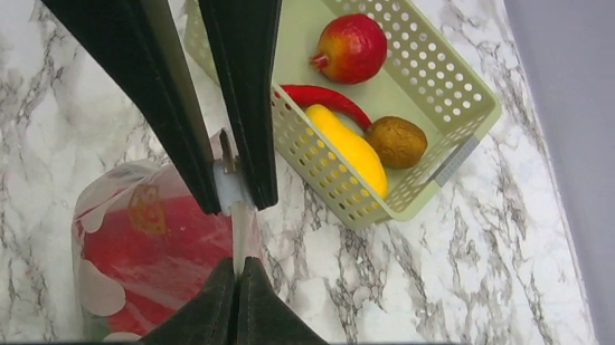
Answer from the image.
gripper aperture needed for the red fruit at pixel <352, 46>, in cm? Around 7.2 cm.
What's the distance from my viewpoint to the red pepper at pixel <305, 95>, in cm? Around 45.5 cm.
